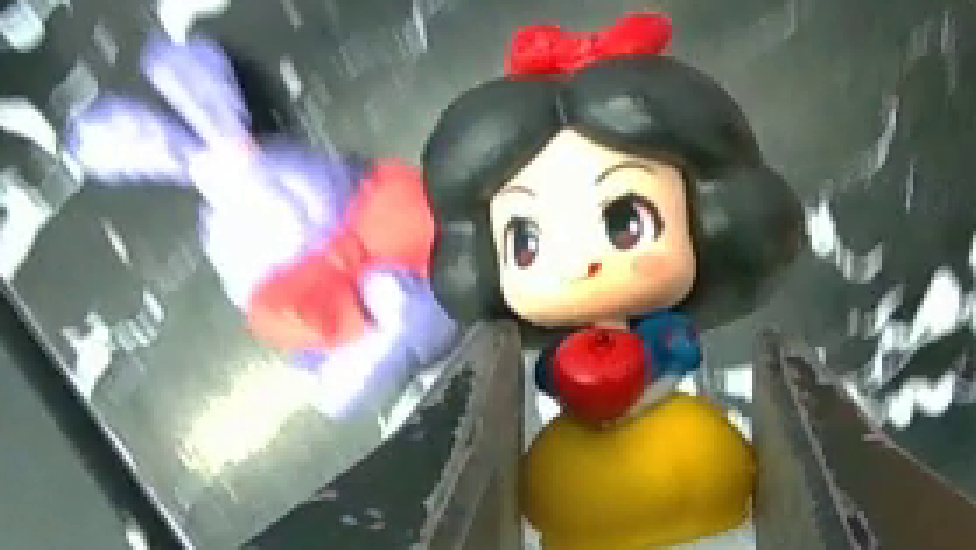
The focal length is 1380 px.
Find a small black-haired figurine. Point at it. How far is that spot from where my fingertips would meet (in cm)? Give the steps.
Where the fingertips would meet: pixel (641, 359), depth ≈ 14.9 cm
Small black-haired figurine: pixel (617, 218), depth ≈ 13.6 cm
Forward = object depth - fingertip depth = 13.6 - 14.9 = -1.3 cm
Right of the fingertips ≈ -0.2 cm
Down from the fingertips ≈ -1.6 cm
Total distance = sqrt(forward^2 + right^2 + down^2) = sqrt((-1.3)^2 + (-0.2)^2 + (-1.6)^2) = 2.1 cm
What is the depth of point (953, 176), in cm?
27.0
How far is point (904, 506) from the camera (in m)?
0.093
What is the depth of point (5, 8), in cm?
31.6
